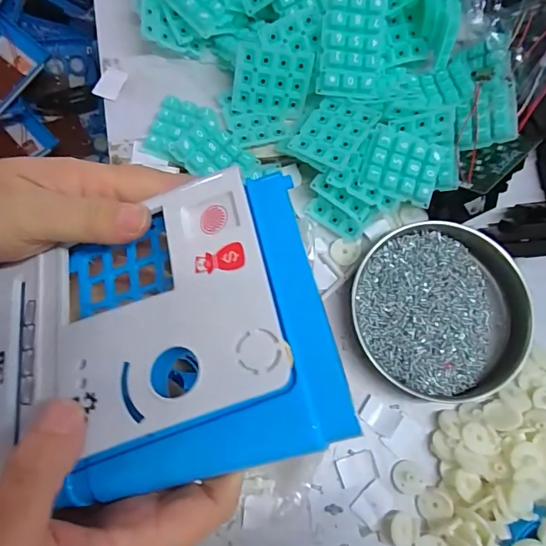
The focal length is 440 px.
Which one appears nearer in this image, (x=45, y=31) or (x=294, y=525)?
(x=294, y=525)

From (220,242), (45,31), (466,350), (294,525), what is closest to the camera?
(220,242)

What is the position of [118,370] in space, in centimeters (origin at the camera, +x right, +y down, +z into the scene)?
(-6.5, 4.1, 17.6)

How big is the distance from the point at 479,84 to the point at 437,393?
0.839 ft

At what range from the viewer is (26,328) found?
0.201 meters

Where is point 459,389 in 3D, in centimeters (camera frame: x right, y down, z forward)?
(13.9, 8.8, 33.6)

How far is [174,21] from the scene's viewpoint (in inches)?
14.52

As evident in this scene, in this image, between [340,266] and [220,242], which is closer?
[220,242]

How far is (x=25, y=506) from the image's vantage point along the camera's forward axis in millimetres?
142

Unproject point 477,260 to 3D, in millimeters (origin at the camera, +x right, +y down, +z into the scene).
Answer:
(168, -9, 377)

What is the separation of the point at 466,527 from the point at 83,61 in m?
0.831

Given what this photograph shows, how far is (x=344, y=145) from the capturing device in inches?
13.73

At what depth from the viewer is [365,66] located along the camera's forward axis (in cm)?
35.4

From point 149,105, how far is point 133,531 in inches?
12.82

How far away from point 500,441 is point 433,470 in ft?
0.172

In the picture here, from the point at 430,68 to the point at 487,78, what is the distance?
0.051 m

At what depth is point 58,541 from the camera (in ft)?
0.506

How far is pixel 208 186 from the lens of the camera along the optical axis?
20.7 centimetres

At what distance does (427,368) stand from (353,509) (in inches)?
4.58

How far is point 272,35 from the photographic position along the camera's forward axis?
35.6cm

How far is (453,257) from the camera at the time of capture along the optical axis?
1.206 feet

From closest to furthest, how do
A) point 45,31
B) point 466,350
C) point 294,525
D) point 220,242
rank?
point 220,242
point 294,525
point 466,350
point 45,31
